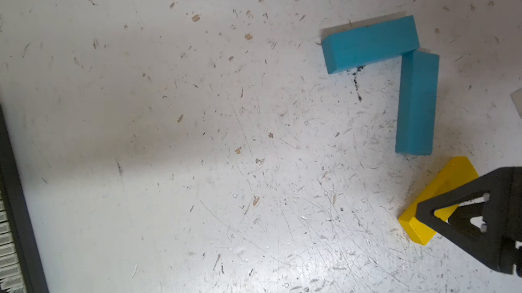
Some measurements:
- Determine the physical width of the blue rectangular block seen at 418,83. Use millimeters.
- ~34 mm.
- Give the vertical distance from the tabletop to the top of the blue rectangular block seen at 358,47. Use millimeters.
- ~15 mm.
